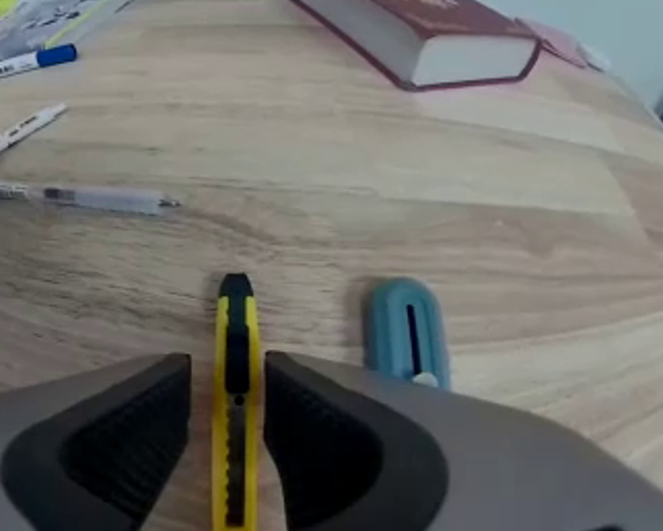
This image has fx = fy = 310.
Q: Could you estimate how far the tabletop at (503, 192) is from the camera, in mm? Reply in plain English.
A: The camera is 196 mm from the tabletop at (503, 192).
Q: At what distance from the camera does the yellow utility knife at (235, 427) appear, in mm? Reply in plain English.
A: Roughly 108 mm from the viewpoint.
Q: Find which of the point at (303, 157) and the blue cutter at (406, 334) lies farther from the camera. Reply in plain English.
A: That would be the point at (303, 157).
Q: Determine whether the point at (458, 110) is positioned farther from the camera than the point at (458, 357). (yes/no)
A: yes
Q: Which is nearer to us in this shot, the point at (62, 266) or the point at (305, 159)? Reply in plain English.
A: I'd say the point at (62, 266).
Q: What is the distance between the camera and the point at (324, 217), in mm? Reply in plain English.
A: Maybe 158 mm.
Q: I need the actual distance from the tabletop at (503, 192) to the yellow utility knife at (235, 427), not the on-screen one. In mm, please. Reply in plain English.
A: roughly 197 mm
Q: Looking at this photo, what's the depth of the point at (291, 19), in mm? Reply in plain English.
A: About 270 mm from the camera.
